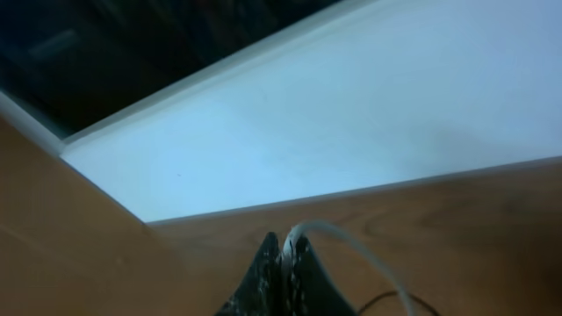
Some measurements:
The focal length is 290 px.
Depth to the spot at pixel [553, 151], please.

46.0 centimeters

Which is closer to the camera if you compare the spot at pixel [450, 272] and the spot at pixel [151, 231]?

the spot at pixel [450, 272]

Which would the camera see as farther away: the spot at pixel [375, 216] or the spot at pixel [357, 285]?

the spot at pixel [375, 216]

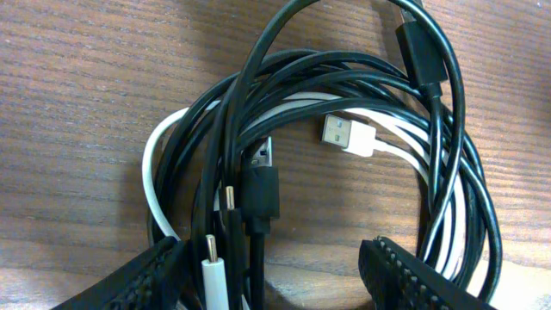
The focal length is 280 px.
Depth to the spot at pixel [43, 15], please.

9.6 centimeters

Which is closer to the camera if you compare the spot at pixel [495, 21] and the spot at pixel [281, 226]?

the spot at pixel [281, 226]

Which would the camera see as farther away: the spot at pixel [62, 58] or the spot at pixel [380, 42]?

the spot at pixel [380, 42]

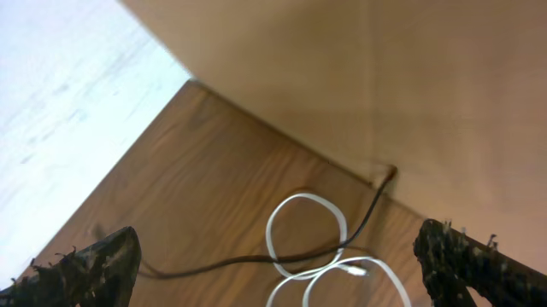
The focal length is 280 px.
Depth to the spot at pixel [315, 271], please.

35.4 centimeters

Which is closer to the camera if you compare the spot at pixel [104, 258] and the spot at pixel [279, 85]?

the spot at pixel [104, 258]

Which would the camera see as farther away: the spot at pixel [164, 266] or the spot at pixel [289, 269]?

the spot at pixel [164, 266]

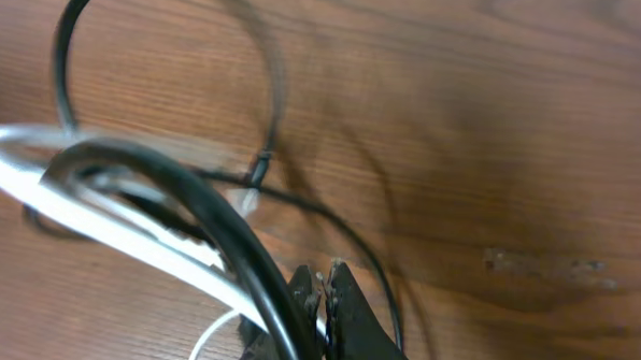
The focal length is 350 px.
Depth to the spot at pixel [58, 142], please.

26.6 centimeters

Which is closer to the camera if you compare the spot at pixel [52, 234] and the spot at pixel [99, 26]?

the spot at pixel [52, 234]

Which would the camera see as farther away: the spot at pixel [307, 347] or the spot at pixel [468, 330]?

the spot at pixel [468, 330]

